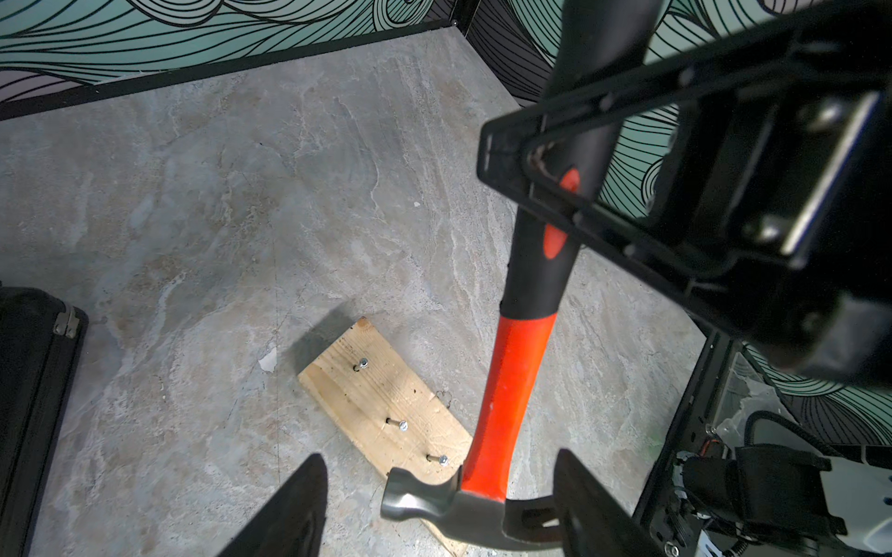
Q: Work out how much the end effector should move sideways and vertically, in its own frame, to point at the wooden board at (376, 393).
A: Left: 5.7 cm and down: 12.2 cm
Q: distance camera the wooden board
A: 28.3 cm
